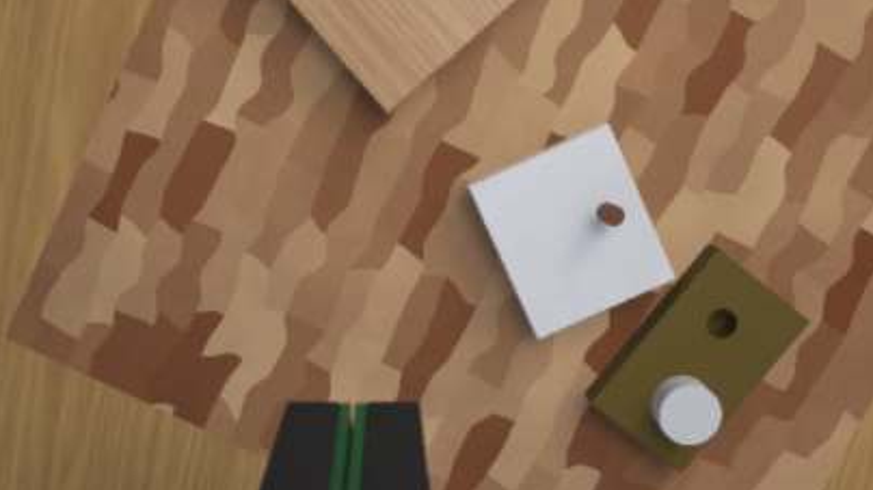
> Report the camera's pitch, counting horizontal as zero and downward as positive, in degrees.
82
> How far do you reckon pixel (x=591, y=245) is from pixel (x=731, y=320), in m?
0.06
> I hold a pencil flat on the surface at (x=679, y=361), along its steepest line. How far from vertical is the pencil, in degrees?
90
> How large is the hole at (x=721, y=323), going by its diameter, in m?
0.01
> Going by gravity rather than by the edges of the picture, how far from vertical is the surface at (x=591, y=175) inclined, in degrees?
90
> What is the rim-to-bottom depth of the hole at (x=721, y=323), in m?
0.01
